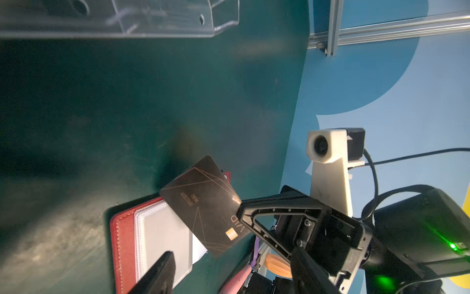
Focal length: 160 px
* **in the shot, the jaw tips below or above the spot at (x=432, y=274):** Above.
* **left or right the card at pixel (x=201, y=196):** Left.
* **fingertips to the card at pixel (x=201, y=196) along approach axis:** 5.1 centimetres.
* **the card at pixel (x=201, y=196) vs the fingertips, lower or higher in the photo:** Higher.
